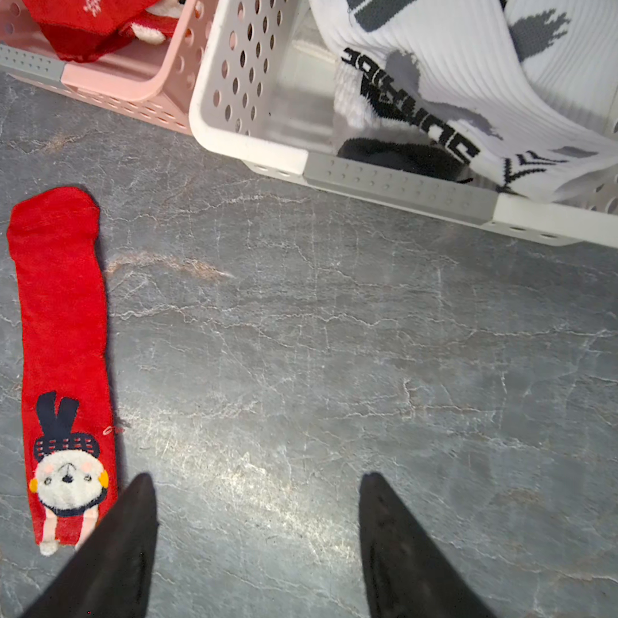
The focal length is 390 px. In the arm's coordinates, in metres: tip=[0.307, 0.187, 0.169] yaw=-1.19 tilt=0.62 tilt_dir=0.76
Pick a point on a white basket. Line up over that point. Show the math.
White basket: pixel (261, 103)
Going straight down, the gripper lands at: (319, 392)
Error right in the image ≈ -0.035 m
Error up in the image ≈ 0.174 m
Image right, in the arm's axes = (cos(yaw), sin(yaw)) = (cos(-1.19), sin(-1.19)) = (0.372, -0.928)
Image up, in the arm's axes = (-sin(yaw), cos(yaw)) = (0.928, 0.372)
Move = error right * image right + error up * image up = -0.035 * (0.372, -0.928) + 0.174 * (0.928, 0.372) = (0.148, 0.097) m
Goal = tip + move = (0.307, 0.187) + (0.148, 0.097) = (0.455, 0.284) m
Distance to move = sqrt(0.148^2 + 0.097^2) = 0.177 m
Lined up before the move (within 0.02 m)? 0.177 >= 0.02, so no
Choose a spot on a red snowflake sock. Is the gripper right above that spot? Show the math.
Red snowflake sock: pixel (54, 222)
Going straight down, the gripper lands at: (319, 392)
Error right in the image ≈ -0.209 m
Error up in the image ≈ 0.114 m
Image right, in the arm's axes = (cos(yaw), sin(yaw)) = (cos(-1.19), sin(-1.19)) = (0.372, -0.928)
Image up, in the arm's axes = (-sin(yaw), cos(yaw)) = (0.928, 0.372)
Move = error right * image right + error up * image up = -0.209 * (0.372, -0.928) + 0.114 * (0.928, 0.372) = (0.028, 0.236) m
Goal = tip + move = (0.307, 0.187) + (0.028, 0.236) = (0.335, 0.423) m
Distance to move = sqrt(0.028^2 + 0.236^2) = 0.238 m
Lined up (within 0.02 m)? 0.238 >= 0.02, so no
